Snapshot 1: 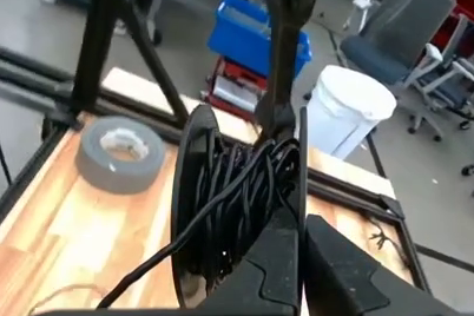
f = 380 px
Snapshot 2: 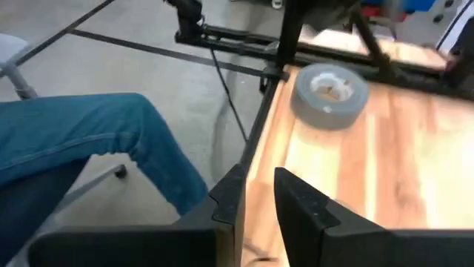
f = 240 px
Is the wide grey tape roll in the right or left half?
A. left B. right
B. right
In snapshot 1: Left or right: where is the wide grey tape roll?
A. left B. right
A. left
